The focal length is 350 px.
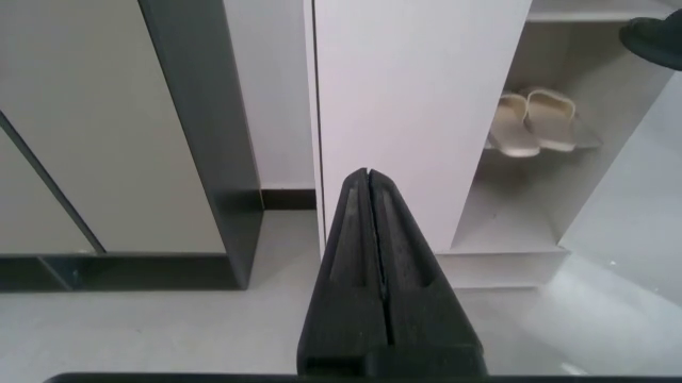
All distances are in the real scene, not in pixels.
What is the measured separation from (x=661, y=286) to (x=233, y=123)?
87.6 cm

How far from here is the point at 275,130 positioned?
0.876m

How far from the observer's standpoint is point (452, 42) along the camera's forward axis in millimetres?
443

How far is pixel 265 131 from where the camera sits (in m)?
0.879

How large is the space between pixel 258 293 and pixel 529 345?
617 millimetres

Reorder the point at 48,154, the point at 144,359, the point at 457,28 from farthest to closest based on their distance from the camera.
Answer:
the point at 144,359, the point at 48,154, the point at 457,28

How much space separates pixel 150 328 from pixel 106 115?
0.505m

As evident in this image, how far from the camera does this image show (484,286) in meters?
0.824

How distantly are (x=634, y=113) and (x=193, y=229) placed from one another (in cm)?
77.3

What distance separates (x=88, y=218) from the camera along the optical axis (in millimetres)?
673

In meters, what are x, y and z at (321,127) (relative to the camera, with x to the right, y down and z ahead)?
(-0.025, -0.102, 0.525)

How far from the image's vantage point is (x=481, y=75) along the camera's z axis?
474 millimetres

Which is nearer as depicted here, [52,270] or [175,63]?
[175,63]

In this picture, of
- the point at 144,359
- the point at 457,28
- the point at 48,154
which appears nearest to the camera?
the point at 457,28

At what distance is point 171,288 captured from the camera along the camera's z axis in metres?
0.842

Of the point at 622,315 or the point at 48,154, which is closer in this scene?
the point at 48,154

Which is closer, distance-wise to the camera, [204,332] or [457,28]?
[457,28]

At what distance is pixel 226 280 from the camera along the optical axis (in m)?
0.821

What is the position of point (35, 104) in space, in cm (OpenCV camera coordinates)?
(-43.1, -13.0, 50.9)

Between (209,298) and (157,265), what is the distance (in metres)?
0.142

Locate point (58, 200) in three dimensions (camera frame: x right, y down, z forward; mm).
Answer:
(-503, 8, 639)

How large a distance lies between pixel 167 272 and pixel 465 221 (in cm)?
68.9

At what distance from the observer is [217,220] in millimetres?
671
